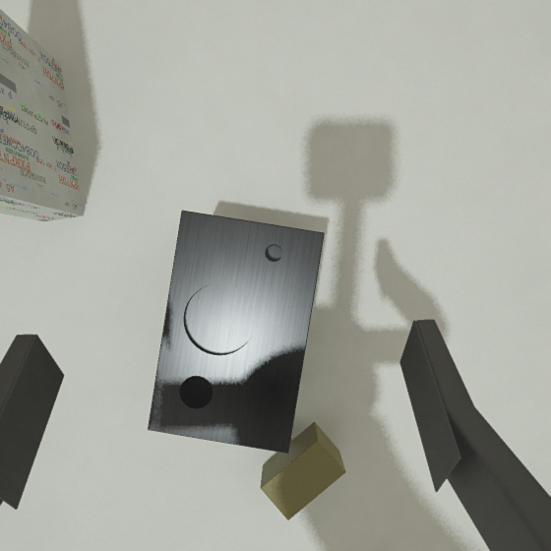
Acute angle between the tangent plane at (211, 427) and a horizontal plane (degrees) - 0 degrees
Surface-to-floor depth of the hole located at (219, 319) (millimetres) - 4 mm
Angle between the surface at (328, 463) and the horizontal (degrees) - 0 degrees
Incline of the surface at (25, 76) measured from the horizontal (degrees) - 90 degrees
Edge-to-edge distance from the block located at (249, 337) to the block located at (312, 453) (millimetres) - 20 mm
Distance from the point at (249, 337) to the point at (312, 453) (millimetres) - 92 mm
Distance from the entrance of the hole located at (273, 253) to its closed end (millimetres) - 9 mm
